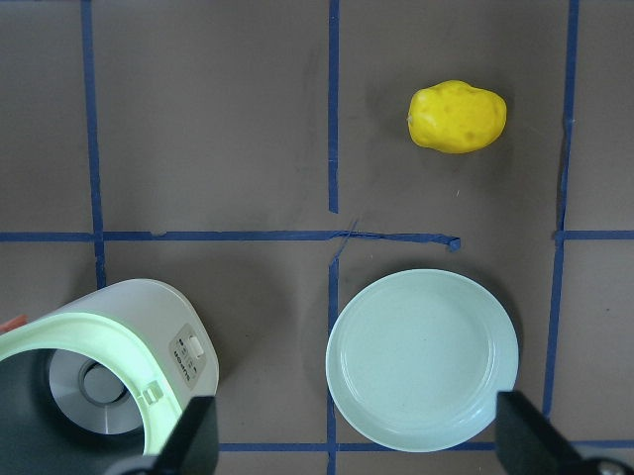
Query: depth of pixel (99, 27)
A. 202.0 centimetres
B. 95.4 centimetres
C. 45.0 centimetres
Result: C
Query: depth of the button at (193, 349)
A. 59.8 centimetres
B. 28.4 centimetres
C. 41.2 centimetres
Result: C
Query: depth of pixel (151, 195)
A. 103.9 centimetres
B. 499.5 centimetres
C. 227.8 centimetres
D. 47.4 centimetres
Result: D
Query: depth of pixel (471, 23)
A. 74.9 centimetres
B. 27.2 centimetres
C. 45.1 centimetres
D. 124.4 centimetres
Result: C
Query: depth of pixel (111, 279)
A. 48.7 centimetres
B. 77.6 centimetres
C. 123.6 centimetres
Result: A
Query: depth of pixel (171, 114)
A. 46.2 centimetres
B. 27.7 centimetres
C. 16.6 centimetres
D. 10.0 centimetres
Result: A
